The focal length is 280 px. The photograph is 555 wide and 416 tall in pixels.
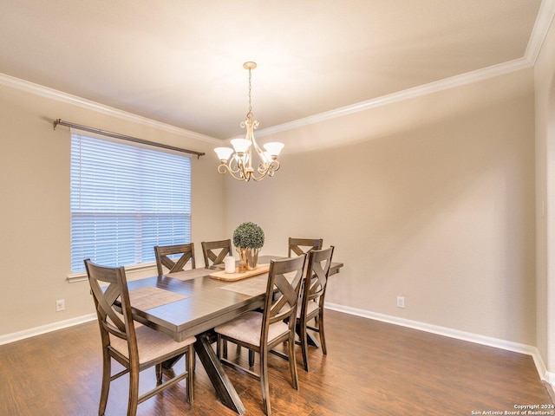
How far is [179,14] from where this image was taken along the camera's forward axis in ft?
6.30

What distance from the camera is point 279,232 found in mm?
4266

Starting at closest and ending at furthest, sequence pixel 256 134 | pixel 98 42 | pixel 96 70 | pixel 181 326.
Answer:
pixel 181 326, pixel 98 42, pixel 96 70, pixel 256 134

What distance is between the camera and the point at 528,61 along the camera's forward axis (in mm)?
2471

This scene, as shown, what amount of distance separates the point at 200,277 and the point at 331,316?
184 cm

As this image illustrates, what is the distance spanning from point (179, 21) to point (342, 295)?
11.0 ft

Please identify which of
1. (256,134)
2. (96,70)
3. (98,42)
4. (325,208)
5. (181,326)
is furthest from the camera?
(256,134)

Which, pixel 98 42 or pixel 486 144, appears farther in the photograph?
pixel 486 144

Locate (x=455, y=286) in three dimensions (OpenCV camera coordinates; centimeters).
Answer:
(183, 81, 284)

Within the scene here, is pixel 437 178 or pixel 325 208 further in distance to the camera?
pixel 325 208

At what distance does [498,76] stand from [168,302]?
137 inches

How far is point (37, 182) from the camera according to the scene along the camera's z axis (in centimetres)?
297

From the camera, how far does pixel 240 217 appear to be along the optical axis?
4805 millimetres

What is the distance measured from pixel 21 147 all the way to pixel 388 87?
13.0ft

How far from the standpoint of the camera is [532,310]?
247 cm

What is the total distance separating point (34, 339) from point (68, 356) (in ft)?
2.29

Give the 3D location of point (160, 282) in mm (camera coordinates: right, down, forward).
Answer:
(-965, 614, 2283)

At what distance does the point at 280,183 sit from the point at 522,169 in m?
2.81

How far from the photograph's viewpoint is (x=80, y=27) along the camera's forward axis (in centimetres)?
204

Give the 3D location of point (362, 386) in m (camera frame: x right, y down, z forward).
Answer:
(0.63, 1.32, 2.04)

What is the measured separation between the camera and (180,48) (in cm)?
230

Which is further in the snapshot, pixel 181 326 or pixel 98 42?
pixel 98 42

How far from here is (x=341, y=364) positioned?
2334 millimetres
